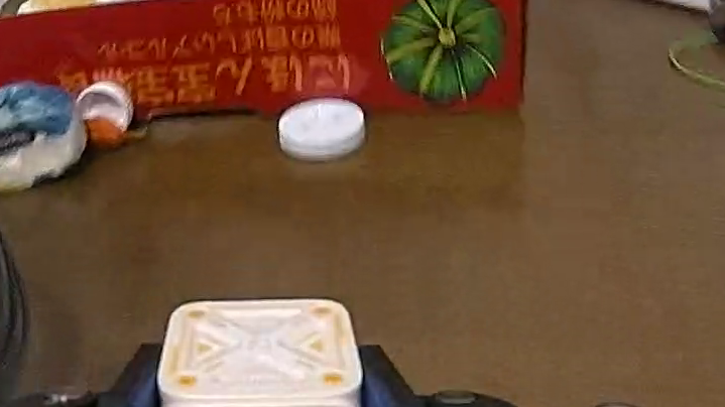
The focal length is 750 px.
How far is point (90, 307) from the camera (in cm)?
27.2
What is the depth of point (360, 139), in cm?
33.8
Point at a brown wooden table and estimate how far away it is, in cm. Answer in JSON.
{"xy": [512, 225], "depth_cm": 27.5}
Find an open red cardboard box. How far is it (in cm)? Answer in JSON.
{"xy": [220, 58], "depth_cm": 35.8}
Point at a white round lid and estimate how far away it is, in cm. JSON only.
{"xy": [321, 131], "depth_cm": 33.9}
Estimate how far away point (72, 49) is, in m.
0.368
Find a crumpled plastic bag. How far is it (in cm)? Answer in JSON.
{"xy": [13, 134], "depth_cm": 35.0}
